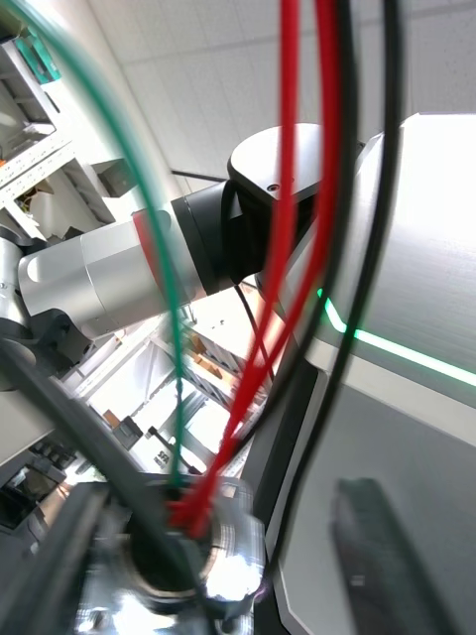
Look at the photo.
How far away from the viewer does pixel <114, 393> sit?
Estimated at 111.4 inches.
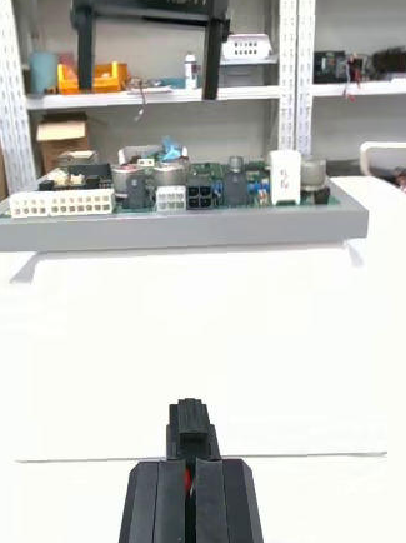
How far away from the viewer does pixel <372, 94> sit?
Estimated at 102.1 inches.
